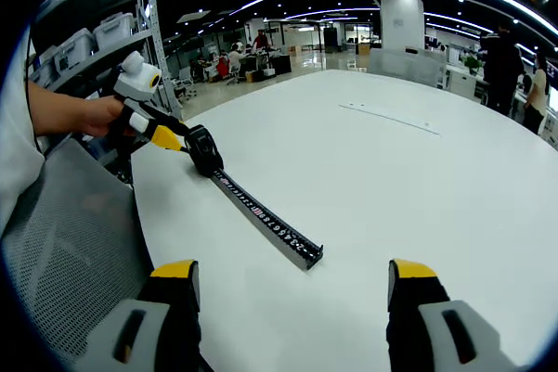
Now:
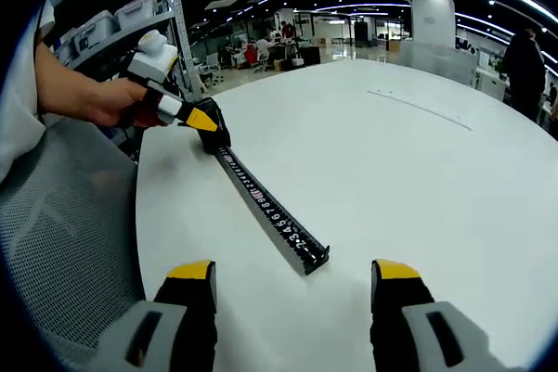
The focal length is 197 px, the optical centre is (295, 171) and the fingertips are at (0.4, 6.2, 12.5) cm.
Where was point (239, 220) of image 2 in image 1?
[244, 234]
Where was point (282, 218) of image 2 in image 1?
[282, 228]
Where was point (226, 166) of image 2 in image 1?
[224, 188]
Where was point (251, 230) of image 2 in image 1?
[255, 241]
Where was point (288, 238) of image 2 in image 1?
[289, 244]
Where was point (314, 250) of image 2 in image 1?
[311, 250]
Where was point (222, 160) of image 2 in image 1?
[219, 182]
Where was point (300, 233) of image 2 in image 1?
[298, 238]
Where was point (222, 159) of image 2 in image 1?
[219, 181]
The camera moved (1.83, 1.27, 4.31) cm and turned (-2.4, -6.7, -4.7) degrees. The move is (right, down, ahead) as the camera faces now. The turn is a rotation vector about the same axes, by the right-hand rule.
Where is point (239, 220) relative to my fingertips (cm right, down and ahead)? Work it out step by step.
Match in image 1: (244, 234)
Lens distortion: small
Corrected for the turn = (244, 234) rotated by (2.4, 6.7, 4.7) degrees = (264, 220)
Disparity in x = 264 - 239 = 25 px
Pixels from centre = 264 - 295 = -31 px
Depth = (focal length × move right - pixels from centre × move ahead) / disparity = (197 × 1.83 - (-31) × 4.31) / 25 = (360.51 - (-133.61)) / 25 = 494.12 / 25 = 19.8 cm
Right of the camera ≈ -5.9 cm
Down from the camera ≈ 5.2 cm
From the fingertips = (right, down, depth) - fingertips = (-5.9, 5.2, 19.8) - (0.4, 6.2, 12.5) = (-6.3, -1.0, 7.3) cm
Between the fingers? no
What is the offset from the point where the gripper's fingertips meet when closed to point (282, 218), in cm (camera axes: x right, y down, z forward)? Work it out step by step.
Match in image 1: (282, 228)
Lens distortion: small
Corrected for the turn = (282, 228) rotated by (2.4, 6.7, 4.7) degrees = (301, 219)
Disparity in x = 301 - 282 = 19 px
Pixels from centre = 301 - 295 = 6 px
Depth = (focal length × move right - pixels from centre × move ahead) / disparity = (197 × 1.83 - 6 × 4.31) / 19 = (360.51 - 25.86) / 19 = 334.65 / 19 = 17.6 cm
Right of the camera = (x - centre x) × depth / focal length = (282 - 295) × 17.6 / 197 = -1.2 cm
Down from the camera = (y - centre y) × depth / focal length = (218 - 171) × 17.6 / 197 = 4.2 cm
From the fingertips = (right, down, depth) - fingertips = (-1.2, 4.2, 17.6) - (0.4, 6.2, 12.5) = (-1.6, -2.0, 5.1) cm
Between the fingers? no
